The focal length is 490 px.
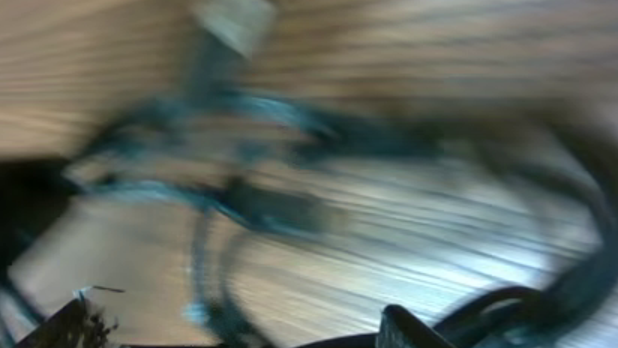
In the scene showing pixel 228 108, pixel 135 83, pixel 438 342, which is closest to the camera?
pixel 438 342

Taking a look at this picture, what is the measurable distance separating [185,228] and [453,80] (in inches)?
6.94

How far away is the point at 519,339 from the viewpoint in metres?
0.217

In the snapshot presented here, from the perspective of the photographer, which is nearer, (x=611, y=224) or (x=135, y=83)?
(x=611, y=224)

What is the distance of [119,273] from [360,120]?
22.2 cm

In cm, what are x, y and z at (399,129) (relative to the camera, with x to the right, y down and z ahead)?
(3.7, -1.9, 20.8)

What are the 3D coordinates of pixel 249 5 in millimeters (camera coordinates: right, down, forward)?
(-27, -76, 215)

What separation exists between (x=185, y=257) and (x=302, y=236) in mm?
89

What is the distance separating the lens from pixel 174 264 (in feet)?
1.006

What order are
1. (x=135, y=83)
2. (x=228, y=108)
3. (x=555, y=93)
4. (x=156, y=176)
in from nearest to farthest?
(x=555, y=93)
(x=228, y=108)
(x=135, y=83)
(x=156, y=176)

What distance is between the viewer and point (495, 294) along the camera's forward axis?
0.719 ft

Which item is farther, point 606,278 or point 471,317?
point 471,317

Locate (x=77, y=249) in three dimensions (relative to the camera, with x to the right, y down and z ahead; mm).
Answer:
(-176, 58, 354)

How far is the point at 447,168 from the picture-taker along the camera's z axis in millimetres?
207

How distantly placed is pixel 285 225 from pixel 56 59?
0.585ft

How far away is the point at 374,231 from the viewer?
0.233 metres

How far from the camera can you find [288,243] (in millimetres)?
259

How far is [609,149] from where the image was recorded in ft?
0.590

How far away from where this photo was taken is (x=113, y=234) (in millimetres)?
325

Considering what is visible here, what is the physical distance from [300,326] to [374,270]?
6.4cm

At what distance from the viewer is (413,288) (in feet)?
0.774

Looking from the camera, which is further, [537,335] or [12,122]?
[12,122]

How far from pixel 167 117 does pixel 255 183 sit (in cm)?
6.3
